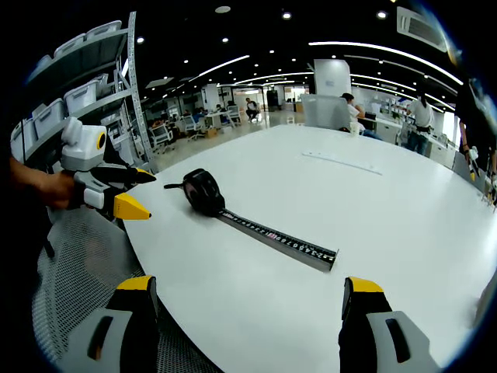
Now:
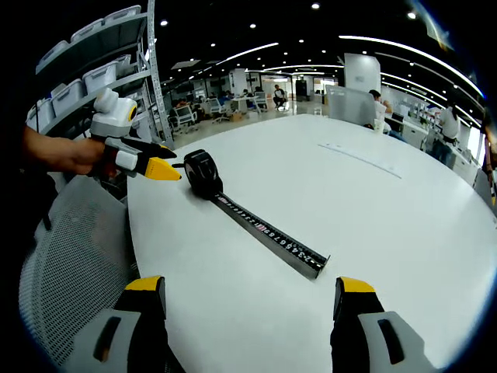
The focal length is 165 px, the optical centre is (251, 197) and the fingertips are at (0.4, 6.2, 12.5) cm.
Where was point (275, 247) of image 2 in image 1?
[289, 250]
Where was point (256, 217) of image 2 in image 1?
[265, 227]
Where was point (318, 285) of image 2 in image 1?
[332, 276]
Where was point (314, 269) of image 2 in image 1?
[328, 262]
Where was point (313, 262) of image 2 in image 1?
[325, 257]
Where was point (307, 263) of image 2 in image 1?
[321, 258]
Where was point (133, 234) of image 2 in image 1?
[141, 258]
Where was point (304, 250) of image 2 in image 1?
[316, 249]
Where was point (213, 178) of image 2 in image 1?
[216, 195]
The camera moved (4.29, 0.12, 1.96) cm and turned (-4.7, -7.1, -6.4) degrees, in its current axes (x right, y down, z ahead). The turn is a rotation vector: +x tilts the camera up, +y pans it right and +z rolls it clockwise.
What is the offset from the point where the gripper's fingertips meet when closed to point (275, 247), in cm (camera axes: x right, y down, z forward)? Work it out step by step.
Match in image 1: (289, 250)
Lens distortion: small
Corrected for the turn = (289, 250) rotated by (4.7, 7.1, 6.4) degrees = (304, 242)
Disparity in x = 304 - 275 = 29 px
Pixels from centre = 304 - 251 = 53 px
Depth = (focal length · move right - pixels from centre · move ahead) / disparity = (165 · 4.29 - 53 · 1.96) / 29 = (707.85 - 103.88) / 29 = 603.97 / 29 = 20.8 cm
Right of the camera ≈ 3.1 cm
Down from the camera ≈ 6.5 cm
From the fingertips = (right, down, depth) - fingertips = (3.1, 6.5, 20.8) - (0.4, 6.2, 12.5) = (2.7, 0.3, 8.3) cm
Is that point where the fingertips would close? no
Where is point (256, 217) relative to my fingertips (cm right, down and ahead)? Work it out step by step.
Match in image 1: (265, 227)
Lens distortion: small
Corrected for the turn = (265, 227) rotated by (4.7, 7.1, 6.4) degrees = (283, 216)
Disparity in x = 283 - 256 = 27 px
Pixels from centre = 283 - 251 = 32 px
Depth = (focal length · move right - pixels from centre · move ahead) / disparity = (165 · 4.29 - 32 · 1.96) / 27 = (707.85 - 62.72) / 27 = 645.13 / 27 = 23.9 cm
Right of the camera = (x - centre x) · depth / focal length = (256 - 251) · 23.9 / 165 = 0.7 cm
Down from the camera = (y - centre y) · depth / focal length = (217 - 197) · 23.9 / 165 = 2.9 cm
From the fingertips = (right, down, depth) - fingertips = (0.7, 2.9, 23.9) - (0.4, 6.2, 12.5) = (0.3, -3.3, 11.4) cm
Is that point where the fingertips would close? no
